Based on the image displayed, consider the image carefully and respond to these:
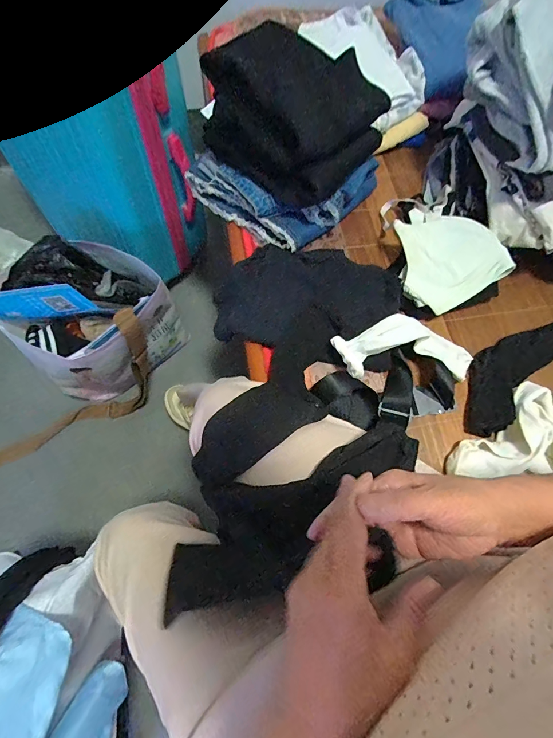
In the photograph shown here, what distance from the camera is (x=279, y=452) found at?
429mm

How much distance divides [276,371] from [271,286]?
14.1 centimetres

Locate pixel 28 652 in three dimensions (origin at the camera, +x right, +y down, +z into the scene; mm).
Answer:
(-265, 303, 394)

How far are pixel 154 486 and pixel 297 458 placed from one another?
0.666 m

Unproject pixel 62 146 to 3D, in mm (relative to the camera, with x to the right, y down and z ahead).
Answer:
(-431, -446, 739)

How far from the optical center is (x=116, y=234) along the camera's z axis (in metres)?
0.835

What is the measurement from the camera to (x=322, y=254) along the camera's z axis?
0.582 metres

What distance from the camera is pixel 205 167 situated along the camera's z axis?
635 millimetres

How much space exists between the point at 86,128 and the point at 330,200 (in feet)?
1.622

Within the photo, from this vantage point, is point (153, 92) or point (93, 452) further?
point (93, 452)

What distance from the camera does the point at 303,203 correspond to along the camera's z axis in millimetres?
584

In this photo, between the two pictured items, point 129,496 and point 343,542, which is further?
point 129,496

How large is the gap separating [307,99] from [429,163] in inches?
11.75

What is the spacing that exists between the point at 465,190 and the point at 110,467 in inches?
38.58

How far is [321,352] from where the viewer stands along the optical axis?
555mm

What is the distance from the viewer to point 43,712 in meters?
0.377

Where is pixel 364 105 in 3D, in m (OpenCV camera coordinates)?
(0.131, -0.393, 0.550)

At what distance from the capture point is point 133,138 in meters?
0.692

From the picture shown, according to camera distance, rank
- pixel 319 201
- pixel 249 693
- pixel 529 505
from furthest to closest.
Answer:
pixel 319 201 → pixel 249 693 → pixel 529 505

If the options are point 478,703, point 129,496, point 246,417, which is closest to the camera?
point 478,703

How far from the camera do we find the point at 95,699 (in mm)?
447

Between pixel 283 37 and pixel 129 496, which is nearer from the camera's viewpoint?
pixel 283 37

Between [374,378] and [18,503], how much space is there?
90.7cm
